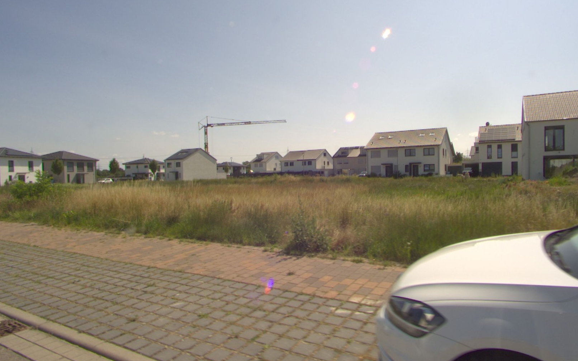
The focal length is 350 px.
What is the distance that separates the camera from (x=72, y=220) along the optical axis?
10.7 meters

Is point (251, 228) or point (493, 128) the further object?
point (493, 128)

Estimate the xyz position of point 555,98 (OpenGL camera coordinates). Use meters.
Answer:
(29.16, 8.67, -36.97)

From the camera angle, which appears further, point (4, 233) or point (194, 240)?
point (4, 233)

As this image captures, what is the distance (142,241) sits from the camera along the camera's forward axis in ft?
25.7

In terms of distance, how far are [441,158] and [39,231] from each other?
6366 cm

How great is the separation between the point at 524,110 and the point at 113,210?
143ft

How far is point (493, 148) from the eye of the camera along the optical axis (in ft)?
188

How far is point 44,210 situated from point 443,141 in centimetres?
6553

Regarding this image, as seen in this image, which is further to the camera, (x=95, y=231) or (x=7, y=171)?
(x=7, y=171)

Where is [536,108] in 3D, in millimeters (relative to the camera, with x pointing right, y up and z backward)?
(26341, 7416, -36045)

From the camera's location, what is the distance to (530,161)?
113ft

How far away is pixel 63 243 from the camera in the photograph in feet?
26.0

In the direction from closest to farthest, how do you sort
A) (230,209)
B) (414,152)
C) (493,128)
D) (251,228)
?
(251,228) < (230,209) < (493,128) < (414,152)

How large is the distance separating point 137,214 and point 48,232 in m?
2.18

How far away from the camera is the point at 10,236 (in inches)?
358

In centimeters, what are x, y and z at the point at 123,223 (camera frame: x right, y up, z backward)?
(-433, -109, -949)

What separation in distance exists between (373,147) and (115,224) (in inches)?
2474

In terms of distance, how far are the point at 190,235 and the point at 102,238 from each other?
2.13 m

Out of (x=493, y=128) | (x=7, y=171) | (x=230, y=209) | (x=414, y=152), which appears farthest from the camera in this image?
(x=7, y=171)

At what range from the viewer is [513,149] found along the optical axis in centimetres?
5602

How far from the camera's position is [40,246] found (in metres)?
7.83

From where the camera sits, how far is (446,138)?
6831cm
